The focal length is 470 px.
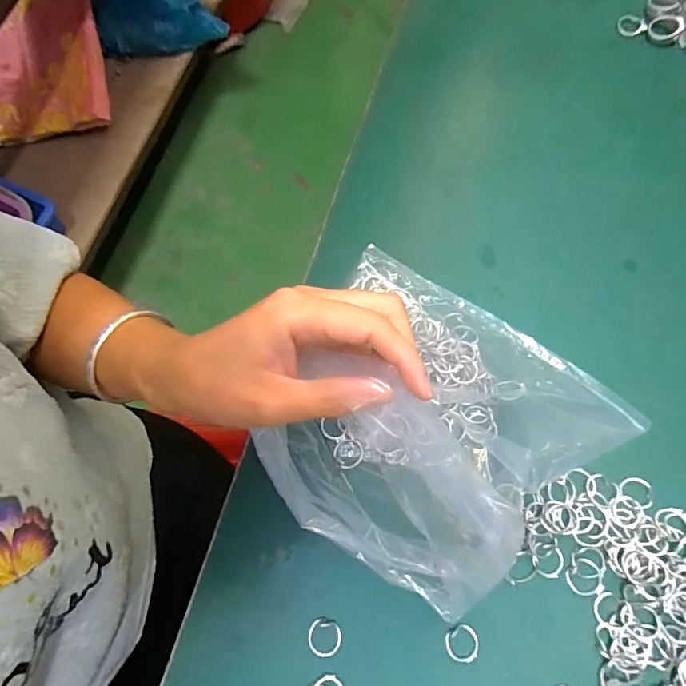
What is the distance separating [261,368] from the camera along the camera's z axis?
20.2 centimetres

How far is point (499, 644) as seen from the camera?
295 mm

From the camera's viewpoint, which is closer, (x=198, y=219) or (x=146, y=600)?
(x=146, y=600)

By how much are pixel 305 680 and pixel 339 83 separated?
4.280ft

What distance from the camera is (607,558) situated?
305 millimetres

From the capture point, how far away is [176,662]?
289 millimetres

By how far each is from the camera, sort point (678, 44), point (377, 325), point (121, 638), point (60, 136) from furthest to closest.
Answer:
point (60, 136)
point (678, 44)
point (121, 638)
point (377, 325)

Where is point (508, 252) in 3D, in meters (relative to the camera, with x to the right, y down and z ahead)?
(0.132, -0.072, 0.369)

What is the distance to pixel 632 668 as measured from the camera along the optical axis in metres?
0.286

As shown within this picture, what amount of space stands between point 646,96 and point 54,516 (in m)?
0.532

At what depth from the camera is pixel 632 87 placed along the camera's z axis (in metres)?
0.405

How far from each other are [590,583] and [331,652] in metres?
0.172

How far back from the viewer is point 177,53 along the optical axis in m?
1.005

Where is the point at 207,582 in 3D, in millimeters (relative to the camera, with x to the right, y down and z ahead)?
(-88, 156, 303)

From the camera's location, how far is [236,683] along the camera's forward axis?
28.7 cm

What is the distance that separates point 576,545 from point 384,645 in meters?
0.141

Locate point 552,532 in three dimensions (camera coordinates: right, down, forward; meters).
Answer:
(0.139, 0.126, 0.308)

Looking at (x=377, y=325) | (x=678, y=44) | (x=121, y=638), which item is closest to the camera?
(x=377, y=325)

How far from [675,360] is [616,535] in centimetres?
13.9

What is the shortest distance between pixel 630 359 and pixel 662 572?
0.145m

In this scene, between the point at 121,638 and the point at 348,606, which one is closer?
the point at 348,606

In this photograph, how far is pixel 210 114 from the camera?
1.251 meters

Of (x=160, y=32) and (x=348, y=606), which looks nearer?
(x=348, y=606)
